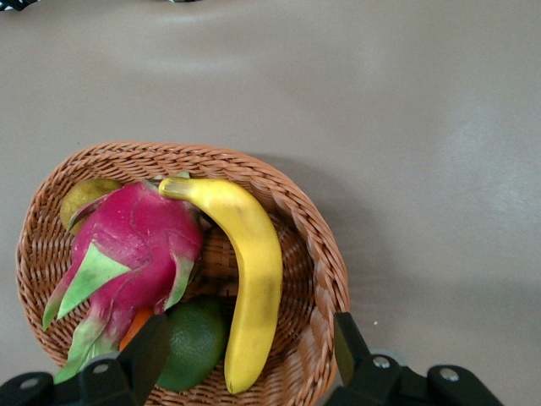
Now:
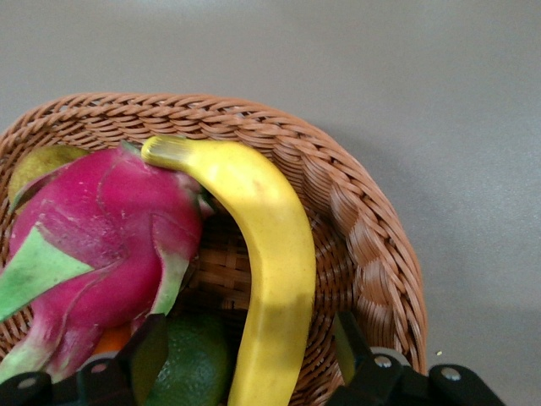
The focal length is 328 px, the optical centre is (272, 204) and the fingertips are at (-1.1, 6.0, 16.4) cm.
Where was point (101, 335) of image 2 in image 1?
[135, 314]
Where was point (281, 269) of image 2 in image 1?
[256, 266]
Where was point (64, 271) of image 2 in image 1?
[113, 271]
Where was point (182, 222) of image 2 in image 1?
[188, 235]
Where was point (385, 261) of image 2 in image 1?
[322, 260]
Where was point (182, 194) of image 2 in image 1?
[187, 215]
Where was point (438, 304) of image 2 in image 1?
[375, 288]
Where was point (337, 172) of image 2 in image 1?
[290, 201]
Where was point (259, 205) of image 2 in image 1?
[240, 222]
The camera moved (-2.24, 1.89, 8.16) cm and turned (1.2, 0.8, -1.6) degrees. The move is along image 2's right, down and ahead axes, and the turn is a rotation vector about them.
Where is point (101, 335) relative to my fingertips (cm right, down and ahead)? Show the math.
Match in image 1: (135, 314)
Lens distortion: small
With the camera's turn undone = (135, 314) rotated by (-1.2, -0.8, 1.6) degrees = (125, 318)
Shift in x = 125 - 101 = 24 px
Pixels from centre = 125 - 272 = -147 px
Depth = (focal length * move right - pixels from centre * move ahead) / shift = (328 * (-2.24) - (-147) * 8.16) / 24 = (-734.72 - (-1199.52)) / 24 = 464.8 / 24 = 19.4 cm
Right of the camera = (x - centre x) * depth / focal length = (101 - 272) * 19.4 / 328 = -10.1 cm
Down from the camera = (y - centre y) * depth / focal length = (335 - 204) * 19.4 / 328 = 7.7 cm
From the fingertips = (right, down, depth) - fingertips = (-10.1, 7.7, 19.4) - (-1.1, 6.0, 16.4) = (-9.0, 1.7, 3.0) cm
Would the fingertips close on that exact spot? no
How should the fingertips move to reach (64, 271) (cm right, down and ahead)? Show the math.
Match in image 1: (113, 271)
Lens distortion: small
With the camera's turn undone = (113, 271) rotated by (-1.2, -0.8, 1.6) degrees = (105, 274)
Shift in x = 105 - 64 = 41 px
Pixels from centre = 105 - 272 = -167 px
Depth = (focal length * move right - pixels from centre * move ahead) / shift = (328 * (-2.24) - (-167) * 8.16) / 41 = (-734.72 - (-1362.72)) / 41 = 628 / 41 = 15.3 cm
Right of the camera = (x - centre x) * depth / focal length = (64 - 272) * 15.3 / 328 = -9.7 cm
Down from the camera = (y - centre y) * depth / focal length = (271 - 204) * 15.3 / 328 = 3.1 cm
From the fingertips = (right, down, depth) - fingertips = (-9.7, 3.1, 15.3) - (-1.1, 6.0, 16.4) = (-8.6, -2.9, -1.1) cm
Would the fingertips close on that exact spot? no
